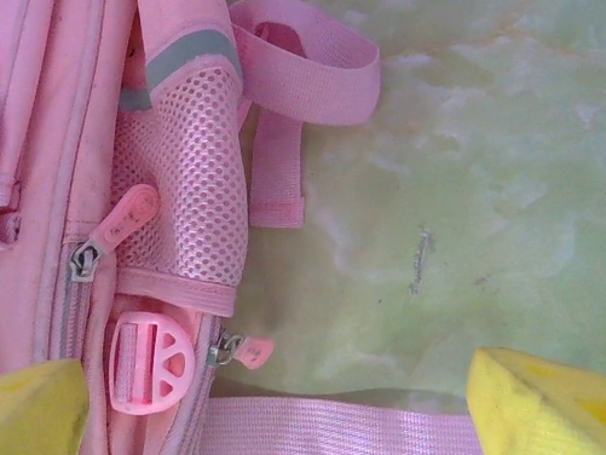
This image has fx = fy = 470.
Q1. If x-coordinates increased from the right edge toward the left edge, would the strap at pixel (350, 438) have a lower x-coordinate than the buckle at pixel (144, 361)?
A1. yes

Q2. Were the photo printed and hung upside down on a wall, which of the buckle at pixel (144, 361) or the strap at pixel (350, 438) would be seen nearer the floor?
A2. the buckle

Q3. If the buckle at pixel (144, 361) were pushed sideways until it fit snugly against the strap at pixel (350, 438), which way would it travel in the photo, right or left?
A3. right

